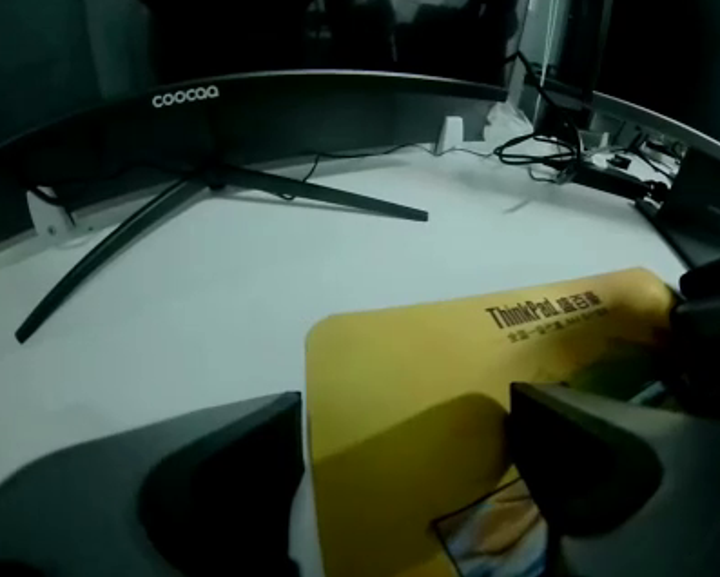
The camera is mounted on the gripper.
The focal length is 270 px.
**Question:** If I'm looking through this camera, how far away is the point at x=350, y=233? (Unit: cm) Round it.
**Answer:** 21 cm

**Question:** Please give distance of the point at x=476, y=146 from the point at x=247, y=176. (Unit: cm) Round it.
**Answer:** 35 cm

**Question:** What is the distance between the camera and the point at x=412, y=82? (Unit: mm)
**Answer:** 192 mm

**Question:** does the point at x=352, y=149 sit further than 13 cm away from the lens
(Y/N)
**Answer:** Y

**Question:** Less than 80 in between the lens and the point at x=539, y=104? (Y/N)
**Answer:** Y

